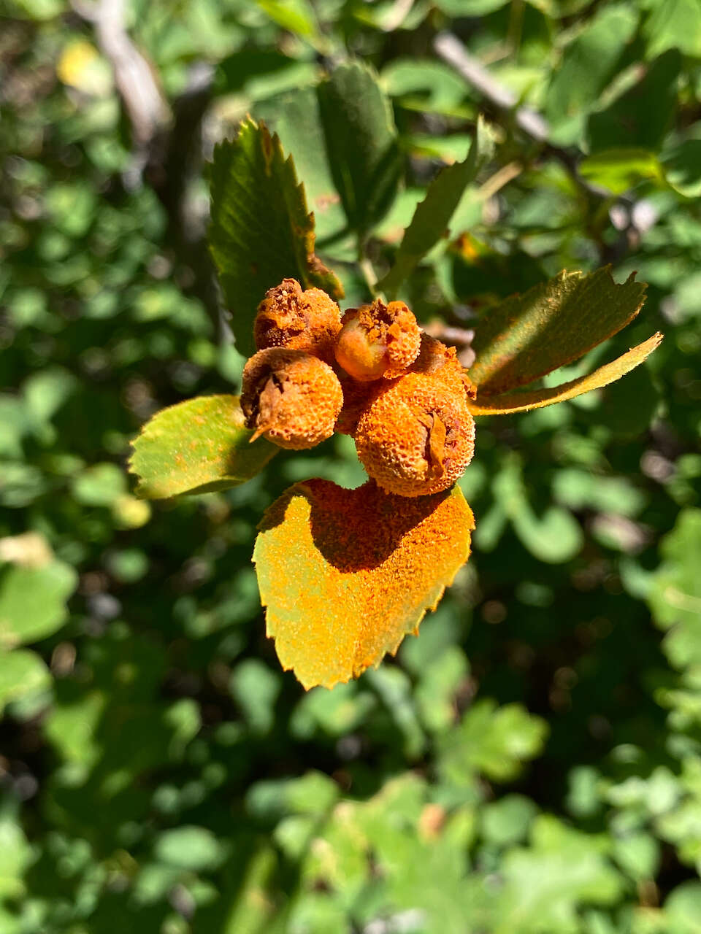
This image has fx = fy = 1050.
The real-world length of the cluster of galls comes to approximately 2.1 centimetres.
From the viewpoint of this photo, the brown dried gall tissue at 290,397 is 8.6 centimetres away.
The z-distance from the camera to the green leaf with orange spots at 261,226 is 10.2 centimetres.
